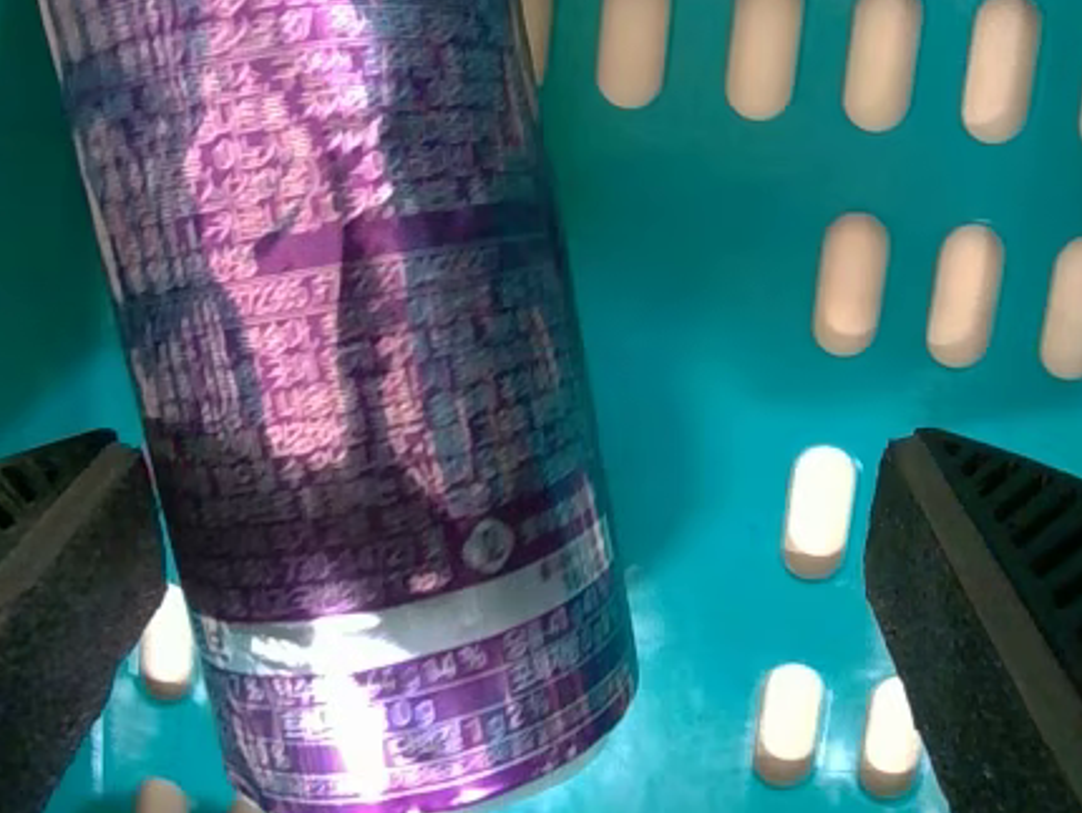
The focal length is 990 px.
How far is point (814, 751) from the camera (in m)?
0.17
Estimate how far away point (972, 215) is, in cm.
15.2
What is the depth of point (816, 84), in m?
0.15
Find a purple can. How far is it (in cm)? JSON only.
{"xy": [373, 341], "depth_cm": 10.2}
